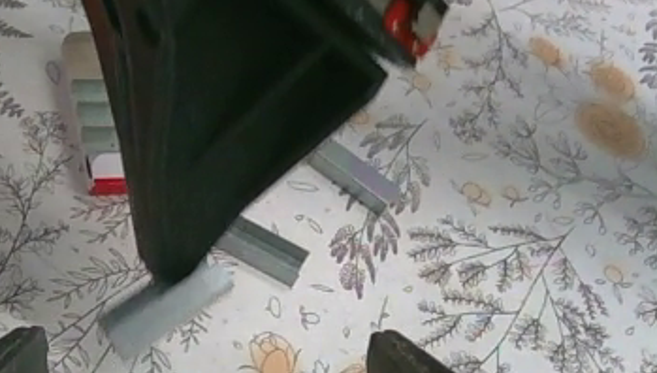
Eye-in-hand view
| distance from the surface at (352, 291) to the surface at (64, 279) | 10.7 centimetres. |
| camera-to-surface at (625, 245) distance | 37.9 centimetres. |
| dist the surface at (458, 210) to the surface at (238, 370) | 13.3 centimetres. |
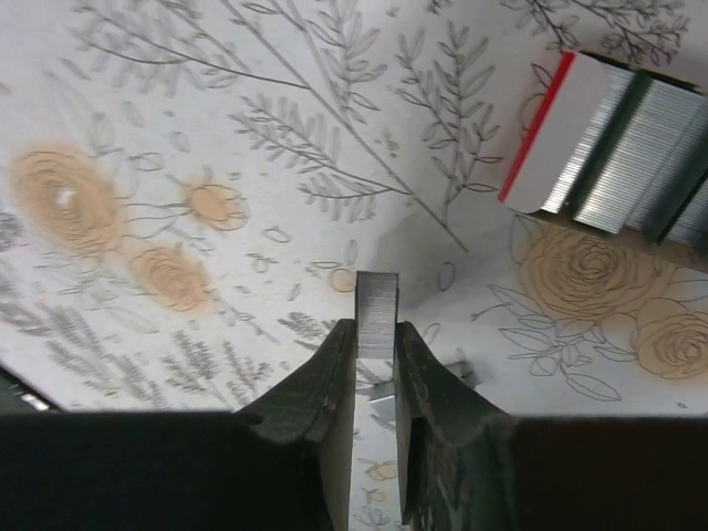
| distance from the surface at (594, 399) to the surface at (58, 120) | 19.6 centimetres. |
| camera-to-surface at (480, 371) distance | 16.5 centimetres. |
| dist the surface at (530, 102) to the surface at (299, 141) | 6.2 centimetres. |
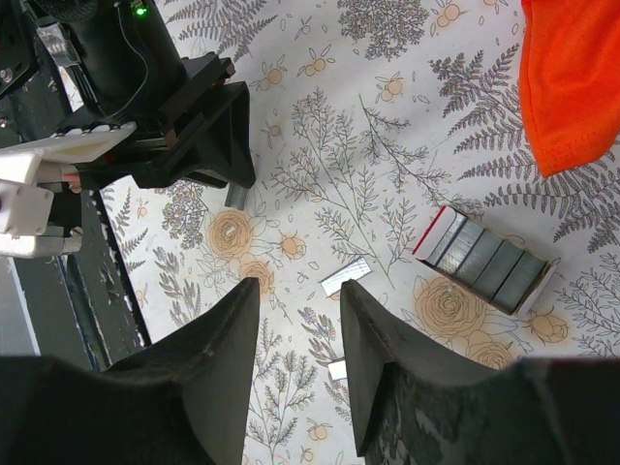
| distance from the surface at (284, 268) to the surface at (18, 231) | 18.8 centimetres. |
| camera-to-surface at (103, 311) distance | 37.3 centimetres. |
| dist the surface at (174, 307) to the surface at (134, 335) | 5.0 centimetres. |
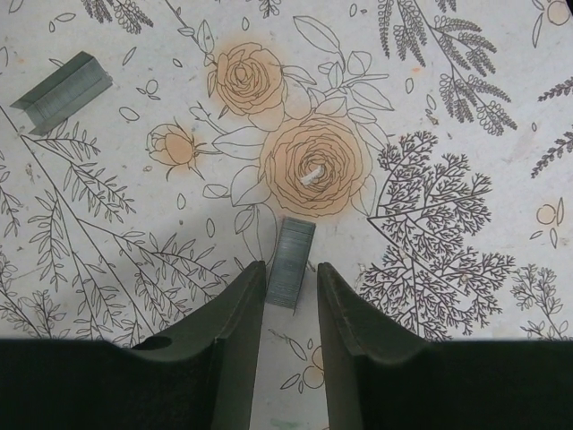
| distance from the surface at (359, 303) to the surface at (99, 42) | 13.8 centimetres. |
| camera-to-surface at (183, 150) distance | 15.2 centimetres. |
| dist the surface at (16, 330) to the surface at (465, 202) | 19.3 centimetres. |
